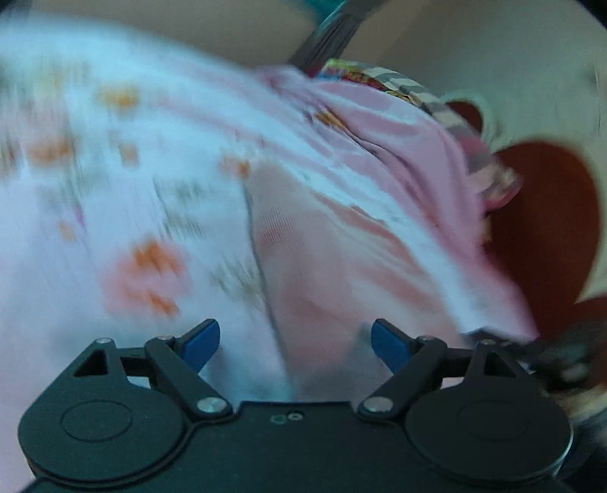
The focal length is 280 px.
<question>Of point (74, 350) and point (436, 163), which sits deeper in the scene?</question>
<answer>Point (436, 163)</answer>
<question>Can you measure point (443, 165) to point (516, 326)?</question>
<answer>482 millimeters</answer>
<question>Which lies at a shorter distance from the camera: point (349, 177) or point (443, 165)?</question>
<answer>Point (349, 177)</answer>
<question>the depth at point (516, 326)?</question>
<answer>585 millimeters</answer>
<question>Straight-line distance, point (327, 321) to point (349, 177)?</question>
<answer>367 millimeters</answer>
